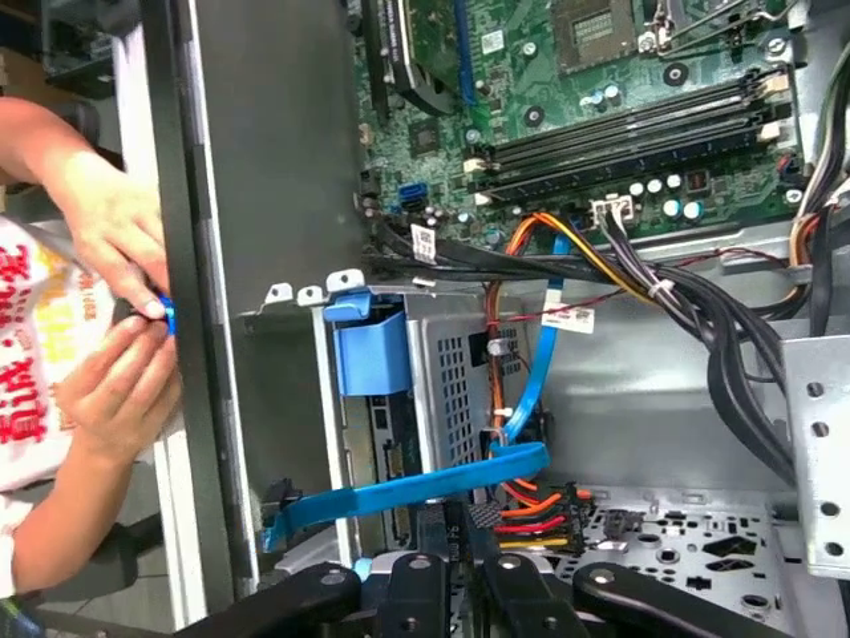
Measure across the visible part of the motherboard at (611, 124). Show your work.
Actual size ~ 24.7 cm
Edges: (360, 124), (796, 124)
Size in the image = 796 - 360 = 436 px
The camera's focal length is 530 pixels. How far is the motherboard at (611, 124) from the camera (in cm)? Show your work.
Depth = focal length * actual size / size in the image = 530 * 24.7 / 436 = 30.0 cm
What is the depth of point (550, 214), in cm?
26.6
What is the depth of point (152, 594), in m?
1.37
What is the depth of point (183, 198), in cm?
21.9
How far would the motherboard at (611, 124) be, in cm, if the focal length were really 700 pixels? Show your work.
Depth = focal length * actual size / size in the image = 700 * 24.7 / 436 = 39.7 cm
